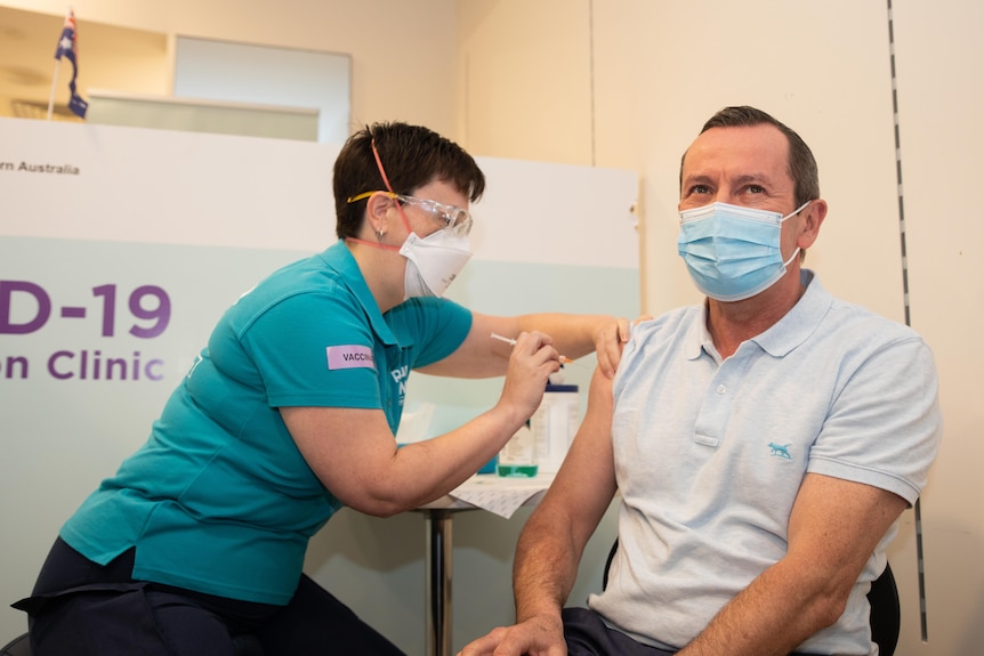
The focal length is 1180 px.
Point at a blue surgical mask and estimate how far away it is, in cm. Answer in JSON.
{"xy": [733, 249], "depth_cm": 135.7}
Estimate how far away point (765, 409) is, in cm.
129.0
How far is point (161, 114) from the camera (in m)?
2.484
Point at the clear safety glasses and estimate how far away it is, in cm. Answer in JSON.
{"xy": [432, 210], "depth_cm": 149.5}
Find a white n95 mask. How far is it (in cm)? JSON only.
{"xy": [433, 262], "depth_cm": 150.8}
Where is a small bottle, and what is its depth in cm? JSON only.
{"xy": [555, 424], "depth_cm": 187.0}
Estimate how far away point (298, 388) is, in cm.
130.6
